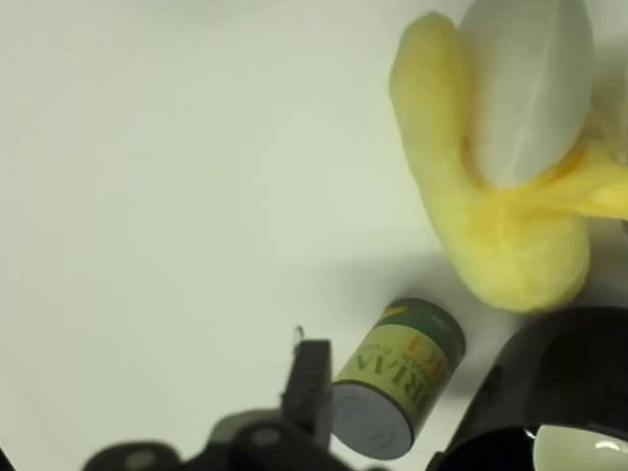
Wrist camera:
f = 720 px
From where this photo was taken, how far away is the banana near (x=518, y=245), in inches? 8.9 inches
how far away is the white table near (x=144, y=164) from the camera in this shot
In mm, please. 355 millimeters
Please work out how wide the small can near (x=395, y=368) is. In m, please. 0.040 meters
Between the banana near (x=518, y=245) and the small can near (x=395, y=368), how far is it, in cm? 9.2 centimeters
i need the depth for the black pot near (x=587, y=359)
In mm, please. 252 millimeters
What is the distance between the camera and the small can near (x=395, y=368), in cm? 29.5 centimeters
